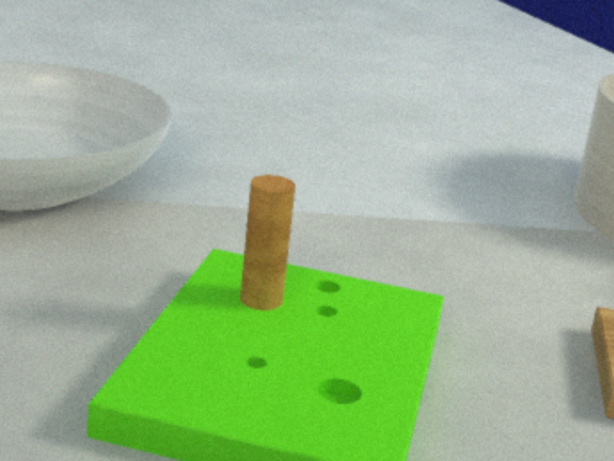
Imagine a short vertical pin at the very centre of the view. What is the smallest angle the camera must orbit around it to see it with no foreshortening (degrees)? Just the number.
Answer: 24
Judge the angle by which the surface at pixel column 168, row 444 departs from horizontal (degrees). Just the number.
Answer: 90
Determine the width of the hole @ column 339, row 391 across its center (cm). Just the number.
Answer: 1.2
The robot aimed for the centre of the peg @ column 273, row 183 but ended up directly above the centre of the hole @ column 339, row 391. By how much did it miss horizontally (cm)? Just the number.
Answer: 5.3
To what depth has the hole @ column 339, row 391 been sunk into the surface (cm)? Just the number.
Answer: 0.5
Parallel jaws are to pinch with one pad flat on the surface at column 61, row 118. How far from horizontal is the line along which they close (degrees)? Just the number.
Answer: 50
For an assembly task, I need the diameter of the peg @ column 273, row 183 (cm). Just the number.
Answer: 1.4
